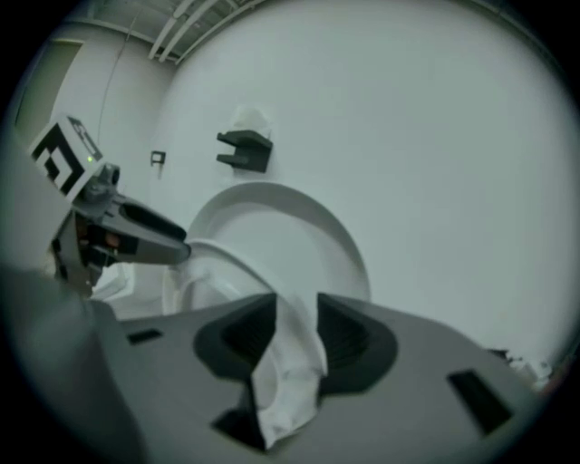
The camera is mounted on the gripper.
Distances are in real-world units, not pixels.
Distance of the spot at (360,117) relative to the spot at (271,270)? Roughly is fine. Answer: 0.40m
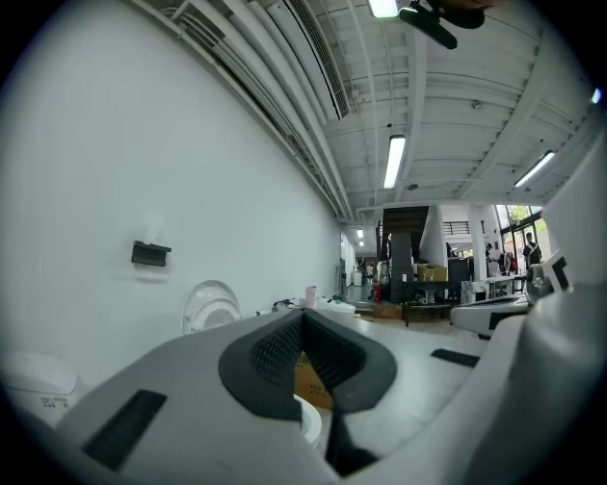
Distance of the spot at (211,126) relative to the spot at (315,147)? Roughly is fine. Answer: 1.25m
